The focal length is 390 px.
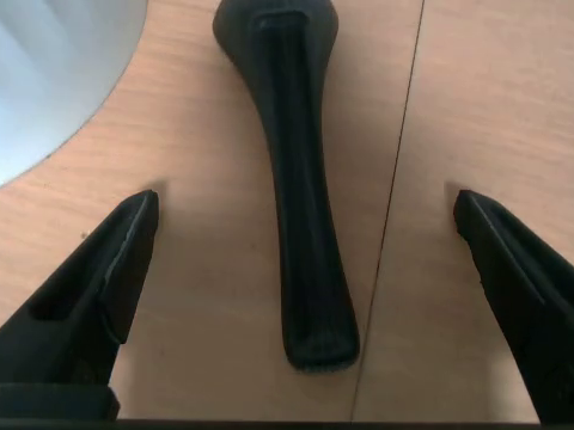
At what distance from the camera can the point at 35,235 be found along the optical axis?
0.132 m

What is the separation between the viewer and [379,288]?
130mm

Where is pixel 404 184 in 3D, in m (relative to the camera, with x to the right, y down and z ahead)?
(0.041, -0.011, 0.136)

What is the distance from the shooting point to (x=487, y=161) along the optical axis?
13.7cm

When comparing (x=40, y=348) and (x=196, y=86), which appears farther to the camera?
(x=196, y=86)

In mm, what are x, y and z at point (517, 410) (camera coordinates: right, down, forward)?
(71, 61, 122)

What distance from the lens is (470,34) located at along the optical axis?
0.146 m

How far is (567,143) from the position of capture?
138mm

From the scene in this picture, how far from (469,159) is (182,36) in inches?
4.45

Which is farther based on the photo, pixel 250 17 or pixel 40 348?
pixel 250 17

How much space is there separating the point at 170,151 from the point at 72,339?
80mm

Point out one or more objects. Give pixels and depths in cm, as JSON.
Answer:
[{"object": "black utensil handle", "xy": [299, 179], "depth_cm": 11.6}]

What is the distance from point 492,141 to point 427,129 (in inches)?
0.89

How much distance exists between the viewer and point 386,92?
0.142 metres

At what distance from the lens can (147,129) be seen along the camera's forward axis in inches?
5.43

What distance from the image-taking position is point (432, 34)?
146 millimetres

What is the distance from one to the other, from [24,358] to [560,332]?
0.319ft
